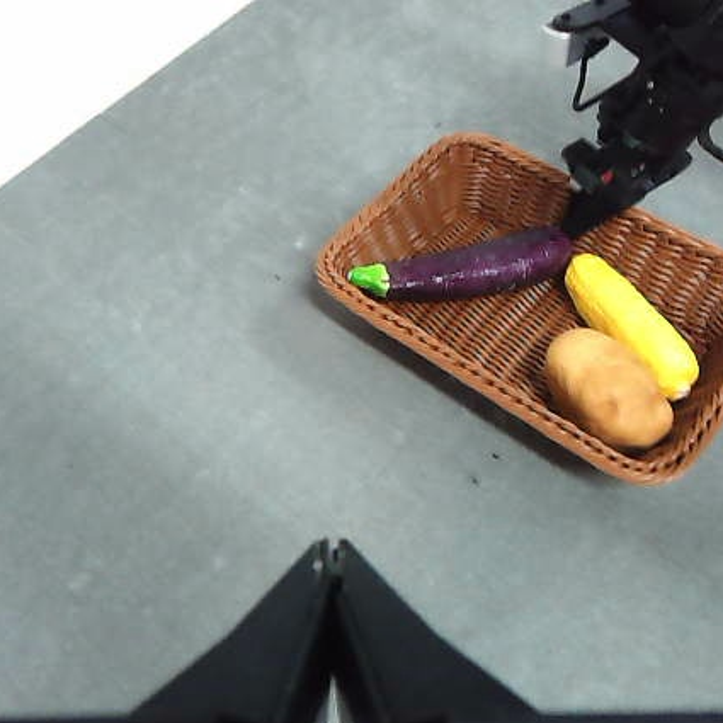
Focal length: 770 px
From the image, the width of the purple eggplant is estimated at 1.5 inches.
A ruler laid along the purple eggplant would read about 6.3 inches.
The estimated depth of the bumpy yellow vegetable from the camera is 21.7 inches.
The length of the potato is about 3.7 inches.
